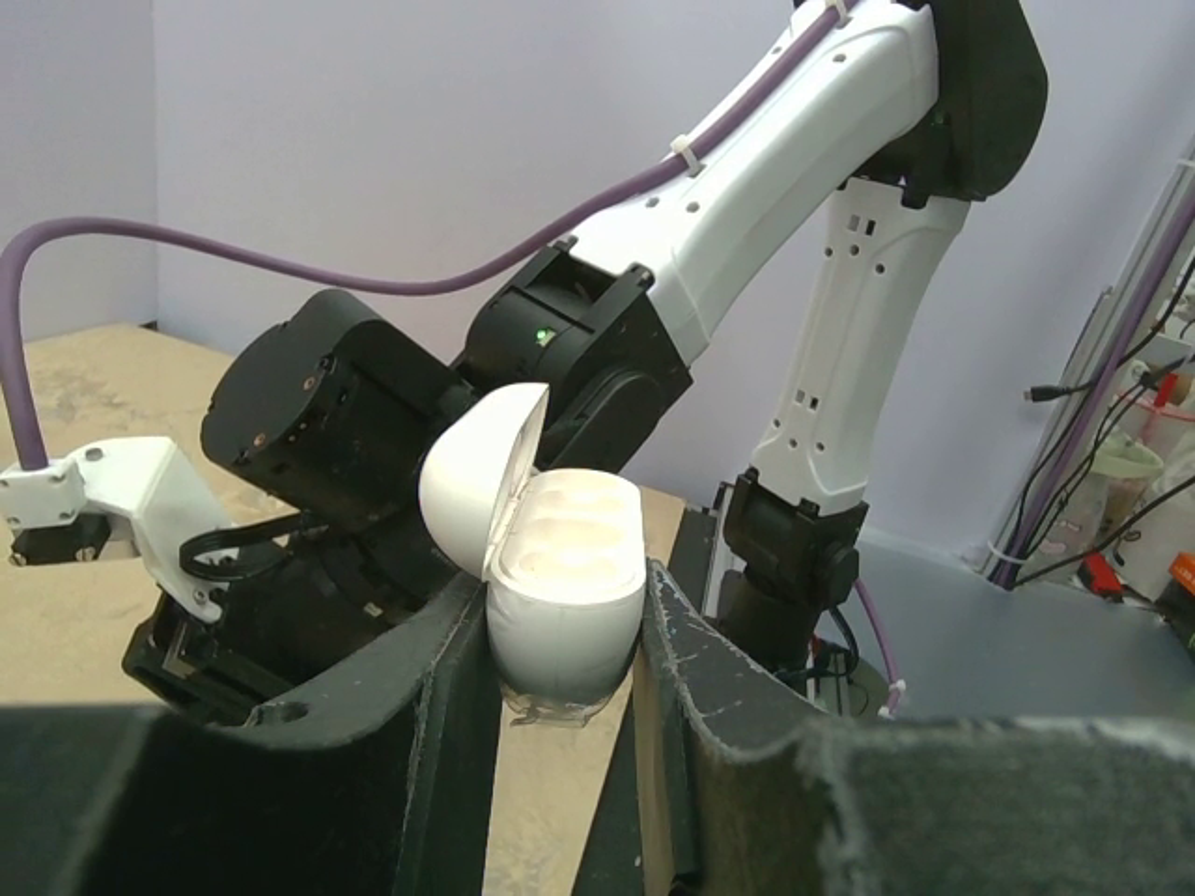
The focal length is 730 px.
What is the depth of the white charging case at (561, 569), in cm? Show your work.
Physical span ≈ 5.2 cm
Edges: (481, 401), (617, 686)
Span in pixels = √((617 − 481)² + (686 − 401)²) = 316 px
Depth = focal length × physical span / span in pixels = 730 × 5.2 / 316 = 12.0 cm
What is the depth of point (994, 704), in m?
0.557
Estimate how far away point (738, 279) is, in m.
0.306
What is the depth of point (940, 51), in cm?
31.6
